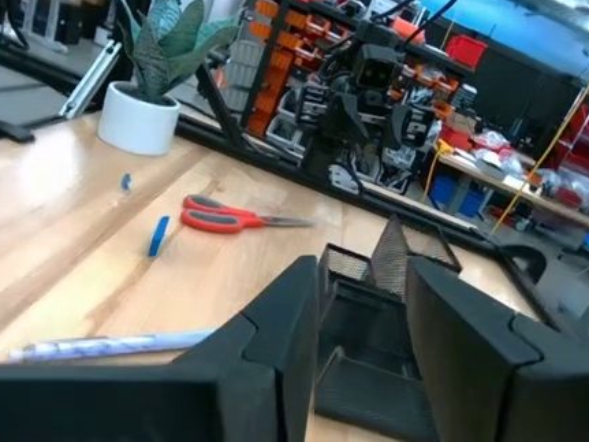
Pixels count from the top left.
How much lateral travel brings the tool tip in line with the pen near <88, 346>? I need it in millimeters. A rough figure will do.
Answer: left: 154
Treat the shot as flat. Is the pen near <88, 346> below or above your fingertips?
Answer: below
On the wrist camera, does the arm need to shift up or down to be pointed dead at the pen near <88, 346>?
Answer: down
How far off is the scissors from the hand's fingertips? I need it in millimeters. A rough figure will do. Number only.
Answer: 408
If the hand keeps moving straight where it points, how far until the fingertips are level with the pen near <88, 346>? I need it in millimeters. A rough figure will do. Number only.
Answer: 127
